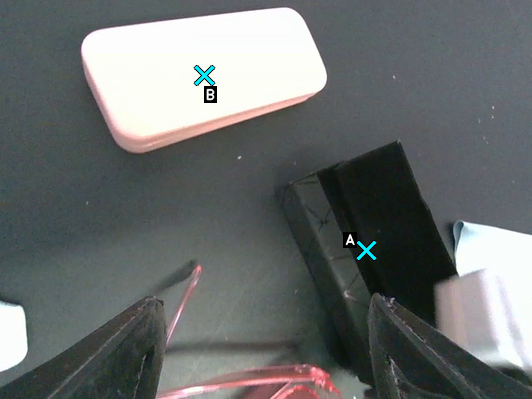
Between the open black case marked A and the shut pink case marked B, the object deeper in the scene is the open black case.
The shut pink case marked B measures 72 mm across.
